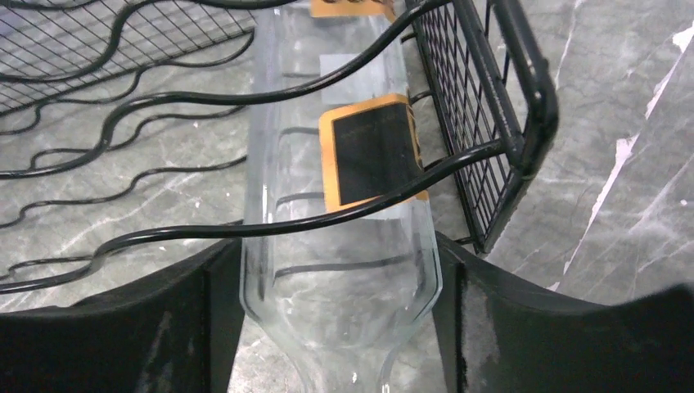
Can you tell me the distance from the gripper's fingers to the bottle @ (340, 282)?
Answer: 34 mm
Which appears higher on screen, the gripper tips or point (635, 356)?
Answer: the gripper tips
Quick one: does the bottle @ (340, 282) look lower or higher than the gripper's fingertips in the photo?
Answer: lower
